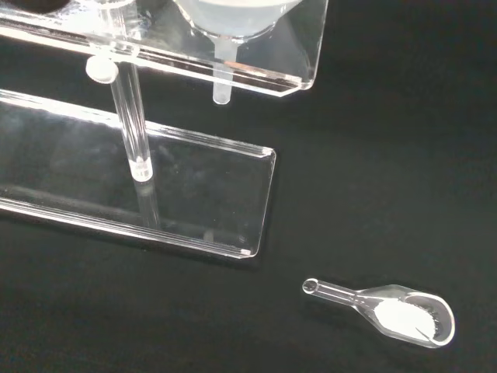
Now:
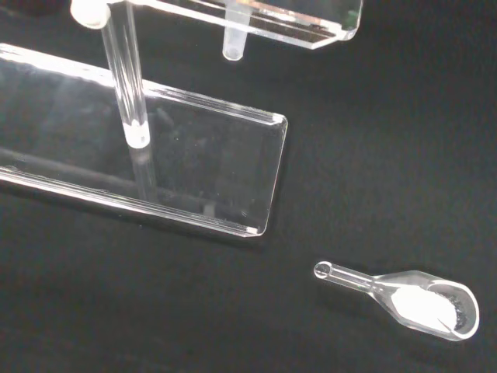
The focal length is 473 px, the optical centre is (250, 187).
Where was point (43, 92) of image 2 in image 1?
[57, 135]
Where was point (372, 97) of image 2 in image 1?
[352, 129]
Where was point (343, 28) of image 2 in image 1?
[303, 80]
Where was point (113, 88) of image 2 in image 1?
[120, 130]
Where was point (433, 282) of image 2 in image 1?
[410, 294]
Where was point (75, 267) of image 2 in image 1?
[87, 290]
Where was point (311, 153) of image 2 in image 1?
[297, 181]
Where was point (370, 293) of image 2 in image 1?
[354, 306]
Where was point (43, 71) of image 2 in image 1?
[57, 116]
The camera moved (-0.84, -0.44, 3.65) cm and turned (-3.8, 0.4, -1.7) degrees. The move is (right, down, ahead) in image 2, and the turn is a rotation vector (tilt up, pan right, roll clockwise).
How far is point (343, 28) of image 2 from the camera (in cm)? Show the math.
Match in image 1: (303, 80)
Lens distortion: small
Without the rotation = (303, 80) rotated by (3.8, -0.4, 1.7) degrees = (304, 48)
Shift in x = 304 - 343 = -39 px
Pixels from centre = 304 - 250 = 54 px
Depth = (focal length * move right - pixels from centre * move ahead) / shift = (473 * (-0.84) - 54 * 3.65) / (-39) = (-397.32 - 197.1) / (-39) = -594.42 / (-39) = 15.2 cm
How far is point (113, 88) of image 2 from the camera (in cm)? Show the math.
Match in image 1: (120, 130)
Lens distortion: small
Without the rotation = (120, 130) rotated by (3.8, -0.4, 1.7) degrees = (117, 94)
Shift in y = 94 - 88 = 6 px, too small to triangulate
Depth ≈ 34.4 cm
